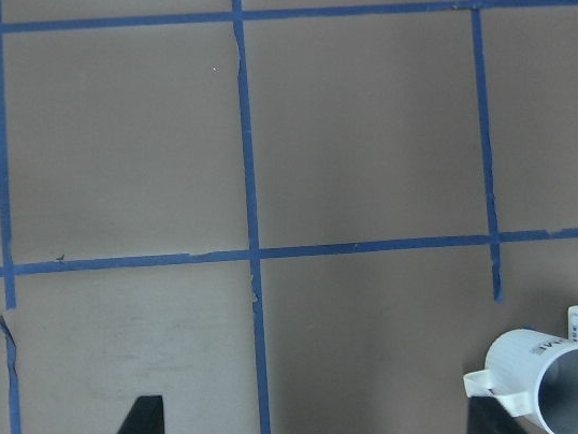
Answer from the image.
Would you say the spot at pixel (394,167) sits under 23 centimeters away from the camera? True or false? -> false
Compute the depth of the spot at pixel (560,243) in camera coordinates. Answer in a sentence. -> It's roughly 50 centimeters from the lens.
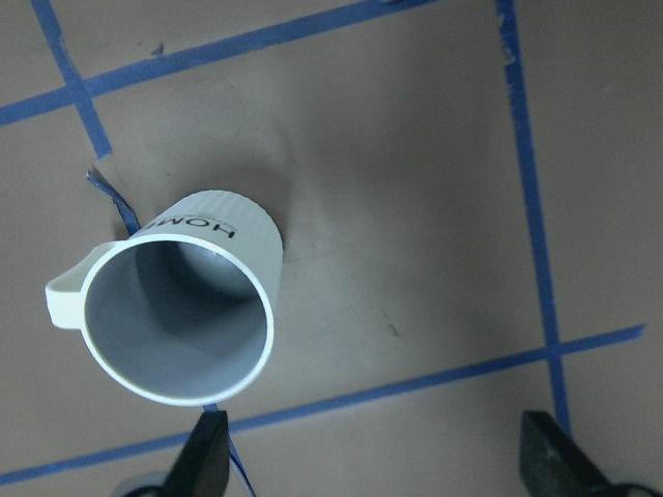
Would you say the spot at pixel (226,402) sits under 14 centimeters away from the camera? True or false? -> false
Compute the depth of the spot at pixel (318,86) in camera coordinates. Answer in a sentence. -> It's roughly 27 centimeters from the lens.
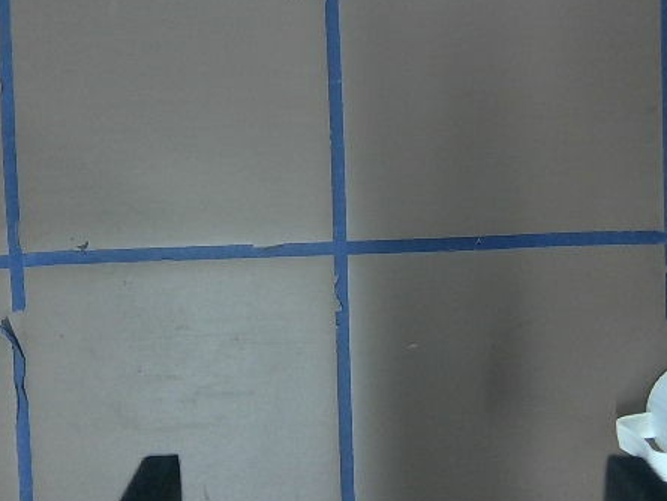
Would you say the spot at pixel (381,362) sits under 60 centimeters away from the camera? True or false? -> true
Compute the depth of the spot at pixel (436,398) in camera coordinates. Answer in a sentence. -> It's roughly 51 centimeters from the lens.
